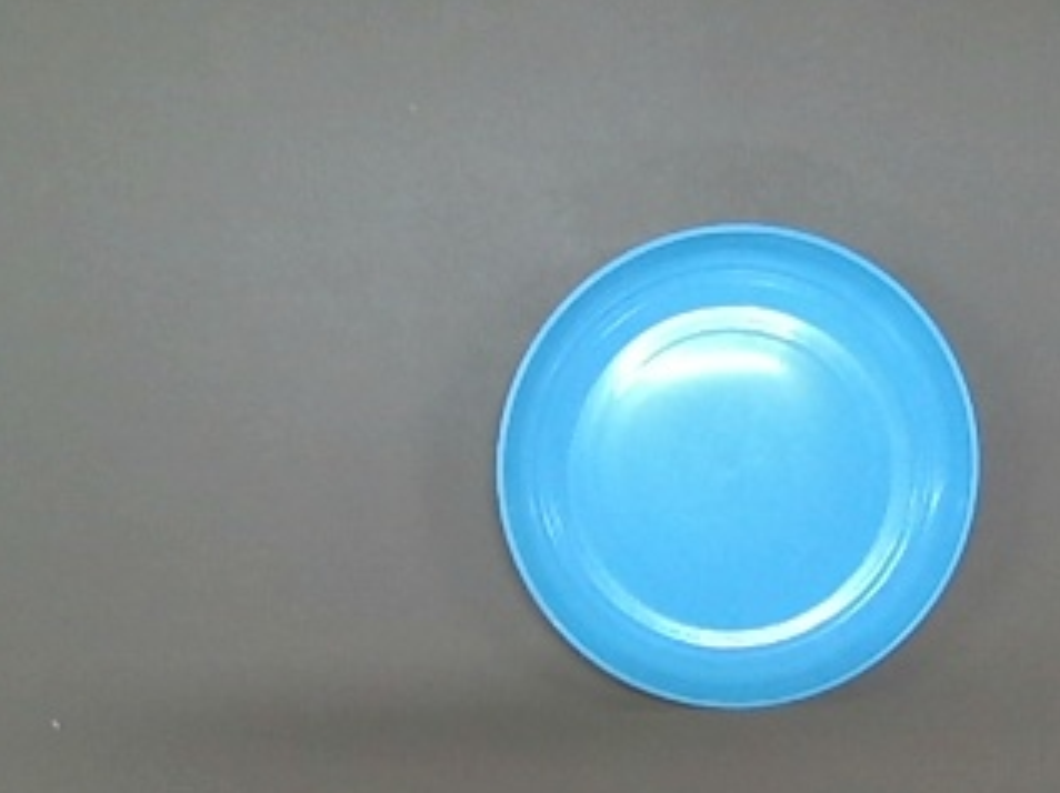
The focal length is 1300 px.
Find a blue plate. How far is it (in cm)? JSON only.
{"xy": [738, 448], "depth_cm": 54.4}
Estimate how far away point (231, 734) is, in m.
0.559
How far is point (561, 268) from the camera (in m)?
0.542
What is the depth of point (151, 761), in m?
0.559
